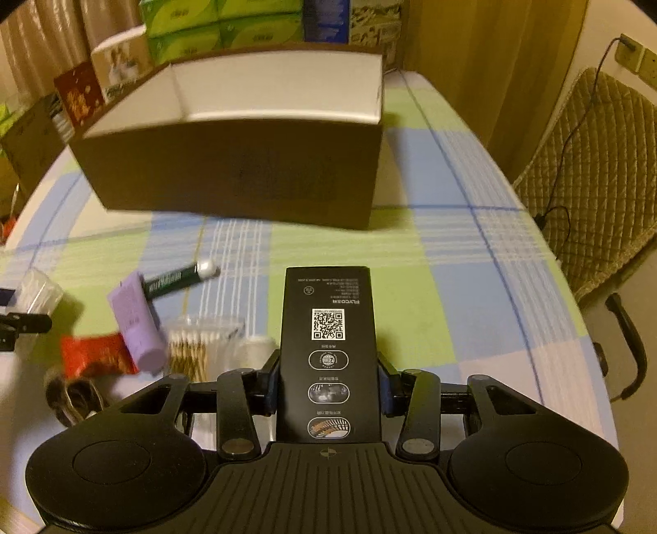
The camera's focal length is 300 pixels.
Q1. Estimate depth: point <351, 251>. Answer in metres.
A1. ~0.277 metres

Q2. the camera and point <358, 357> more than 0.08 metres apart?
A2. yes

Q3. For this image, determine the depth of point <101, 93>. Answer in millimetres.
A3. ~349 millimetres

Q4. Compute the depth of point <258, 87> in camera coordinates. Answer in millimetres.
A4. ~368 millimetres

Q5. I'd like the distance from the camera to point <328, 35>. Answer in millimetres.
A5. ~374 millimetres

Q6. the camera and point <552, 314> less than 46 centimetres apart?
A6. yes

